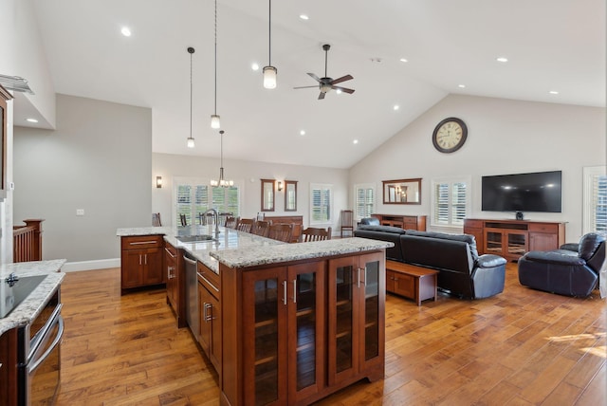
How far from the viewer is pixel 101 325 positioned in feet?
10.4

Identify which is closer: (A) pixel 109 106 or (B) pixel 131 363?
(B) pixel 131 363

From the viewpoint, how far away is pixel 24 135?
5066mm

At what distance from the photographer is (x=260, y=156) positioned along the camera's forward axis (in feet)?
31.2

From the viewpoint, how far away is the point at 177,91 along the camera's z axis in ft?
19.3

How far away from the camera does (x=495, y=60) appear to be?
4.28 meters

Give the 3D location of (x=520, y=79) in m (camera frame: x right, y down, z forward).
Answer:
(3.76, -2.15, 4.97)

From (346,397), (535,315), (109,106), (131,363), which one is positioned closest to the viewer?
(346,397)

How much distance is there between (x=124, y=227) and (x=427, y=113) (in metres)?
8.66

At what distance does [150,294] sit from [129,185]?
270cm

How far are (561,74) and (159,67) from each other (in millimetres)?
6506

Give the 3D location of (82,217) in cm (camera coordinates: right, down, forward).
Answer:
(-423, 28, 550)

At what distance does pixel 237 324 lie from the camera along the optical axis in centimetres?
162

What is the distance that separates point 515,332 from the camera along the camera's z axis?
304 centimetres

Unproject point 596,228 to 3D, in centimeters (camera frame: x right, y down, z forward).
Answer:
(587, 50, 575)

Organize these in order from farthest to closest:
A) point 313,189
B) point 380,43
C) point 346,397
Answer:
1. point 313,189
2. point 380,43
3. point 346,397

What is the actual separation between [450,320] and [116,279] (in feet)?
17.0

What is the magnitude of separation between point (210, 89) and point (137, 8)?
2047mm

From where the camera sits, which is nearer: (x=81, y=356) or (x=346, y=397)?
(x=346, y=397)

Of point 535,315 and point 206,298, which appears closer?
point 206,298

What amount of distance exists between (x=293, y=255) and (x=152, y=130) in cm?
643

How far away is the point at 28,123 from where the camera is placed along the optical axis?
4.88 meters

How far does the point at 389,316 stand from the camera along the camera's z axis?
136 inches
